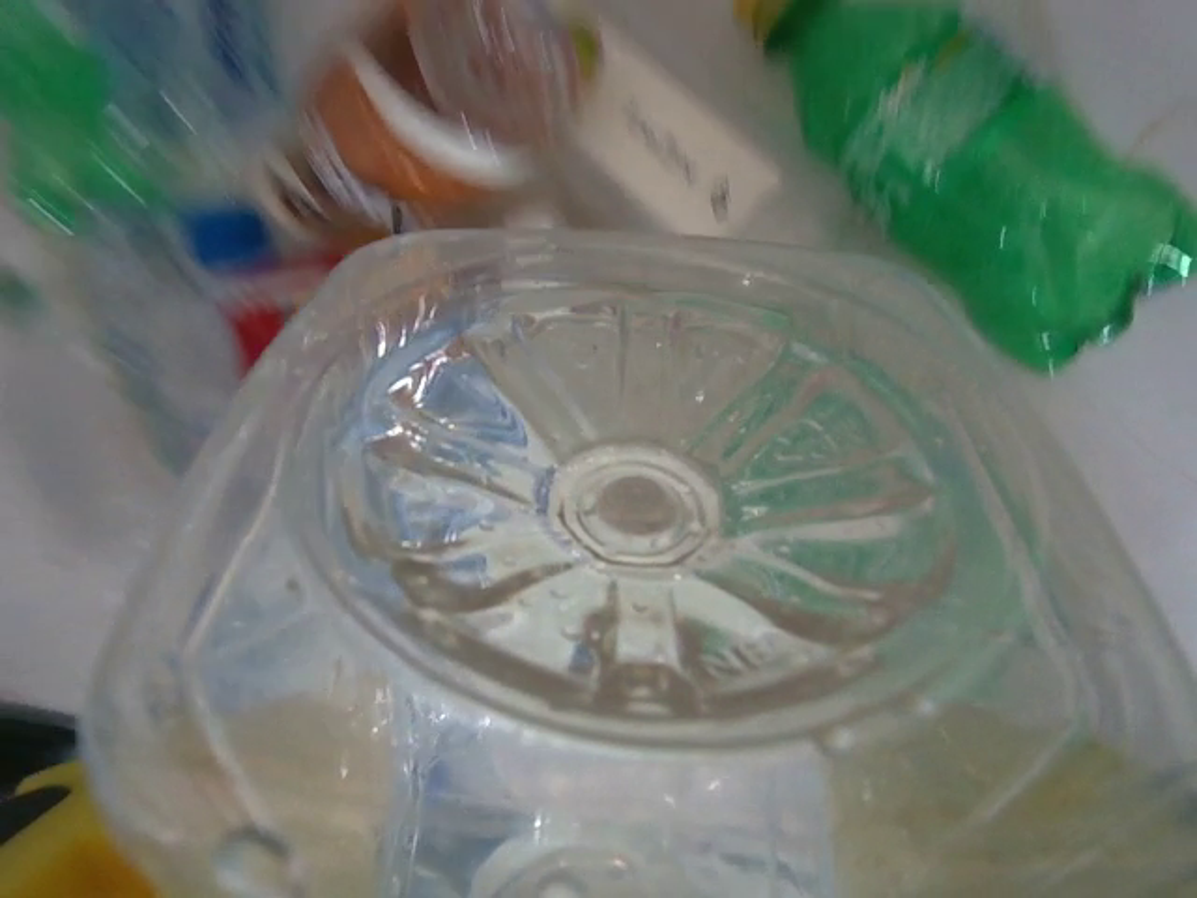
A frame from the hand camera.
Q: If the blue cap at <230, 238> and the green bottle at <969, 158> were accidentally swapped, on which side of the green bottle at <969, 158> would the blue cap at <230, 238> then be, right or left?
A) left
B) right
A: B)
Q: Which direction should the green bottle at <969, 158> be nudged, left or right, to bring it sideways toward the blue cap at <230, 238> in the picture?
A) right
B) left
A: B)
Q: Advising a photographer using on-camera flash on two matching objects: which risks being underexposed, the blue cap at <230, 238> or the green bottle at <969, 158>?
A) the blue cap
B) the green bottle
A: A)
